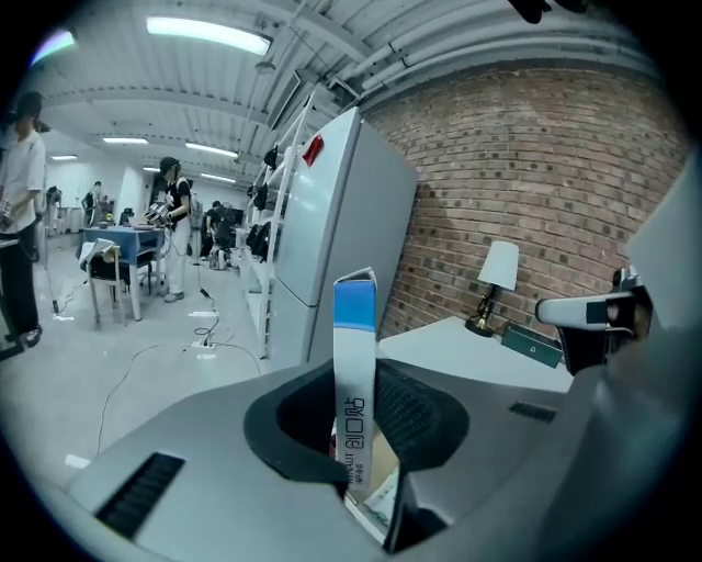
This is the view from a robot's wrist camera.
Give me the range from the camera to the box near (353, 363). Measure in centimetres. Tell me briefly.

8.6 cm, roughly.

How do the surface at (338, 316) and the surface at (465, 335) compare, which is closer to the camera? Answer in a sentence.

The surface at (338, 316) is nearer the lens.

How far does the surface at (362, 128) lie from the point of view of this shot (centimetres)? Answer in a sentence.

I'd say 61.8 cm.

